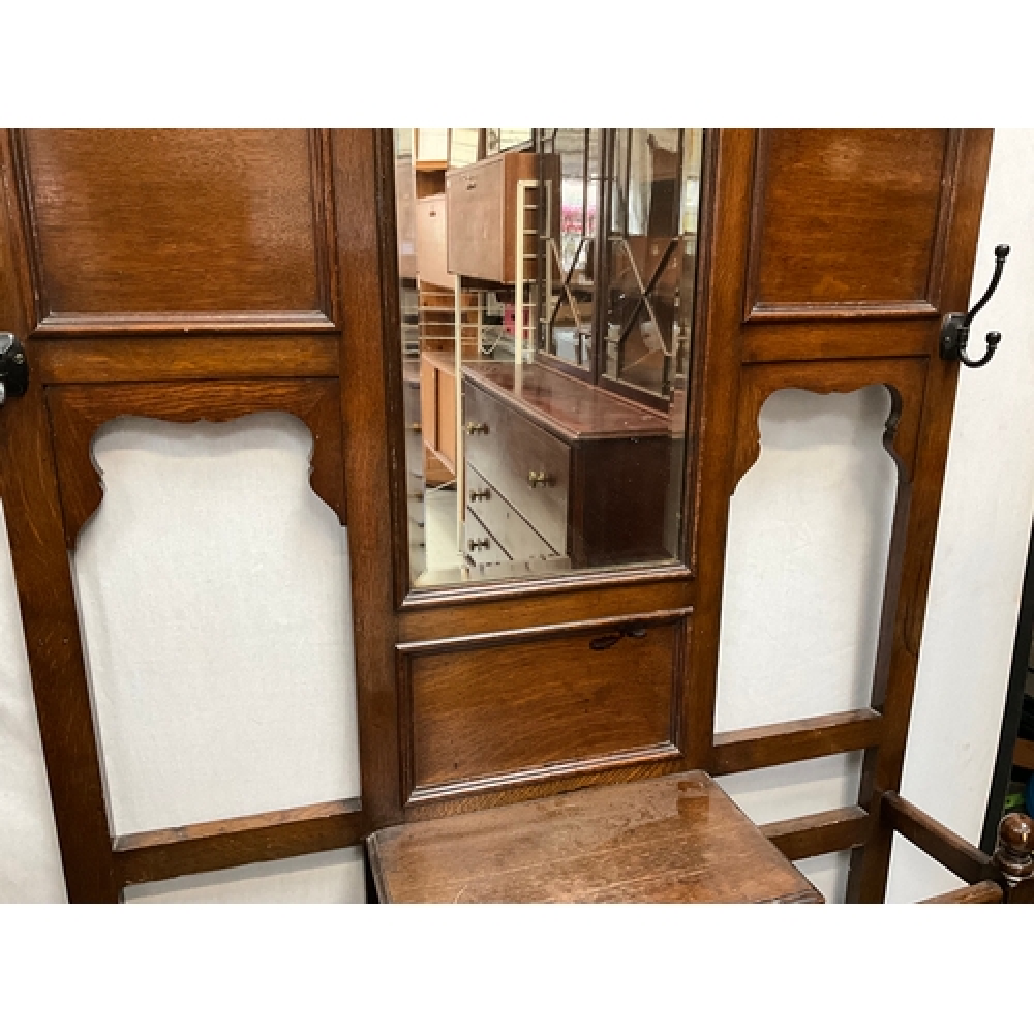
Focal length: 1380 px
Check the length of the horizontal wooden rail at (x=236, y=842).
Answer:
1 foot
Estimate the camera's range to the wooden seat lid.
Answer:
5 feet
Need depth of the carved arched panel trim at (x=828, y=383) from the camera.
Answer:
5 feet
